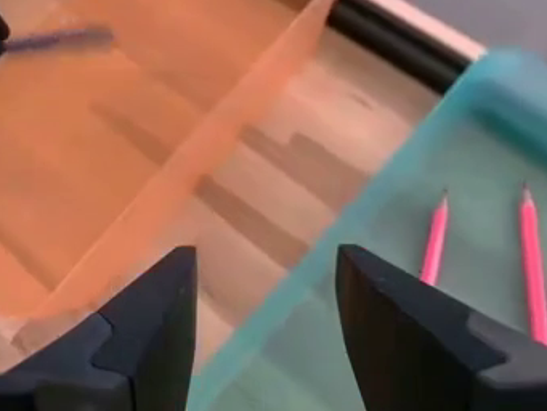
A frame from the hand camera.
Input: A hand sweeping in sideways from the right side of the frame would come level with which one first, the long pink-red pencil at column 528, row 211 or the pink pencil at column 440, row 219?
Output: The long pink-red pencil
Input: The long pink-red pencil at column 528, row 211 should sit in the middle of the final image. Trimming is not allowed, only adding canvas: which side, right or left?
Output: Right
